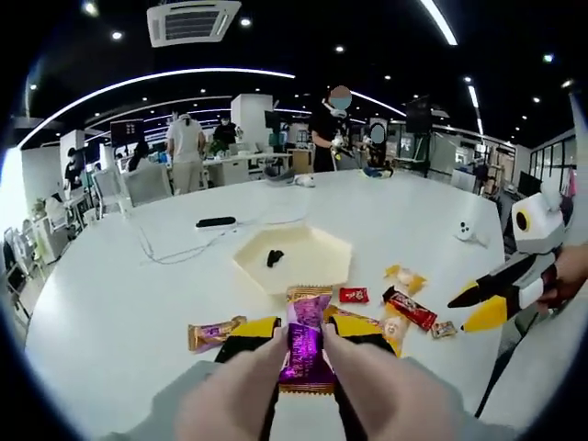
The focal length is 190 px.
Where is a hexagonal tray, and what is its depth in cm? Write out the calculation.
Position in the image: (335, 250)
Endpoints: (240, 267), (351, 248)
Span in the image = sqrt((351 - 240)**2 + (267 - 248)**2) = 113 px
Real span ~ 20.7 cm
Distance from the camera = focal length * real span / span in the image = 190 * 20.7 / 113 = 34.8 cm
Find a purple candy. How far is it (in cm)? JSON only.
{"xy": [304, 347], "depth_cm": 10.2}
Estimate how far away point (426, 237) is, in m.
0.45
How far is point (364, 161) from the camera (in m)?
1.62
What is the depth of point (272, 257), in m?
0.35
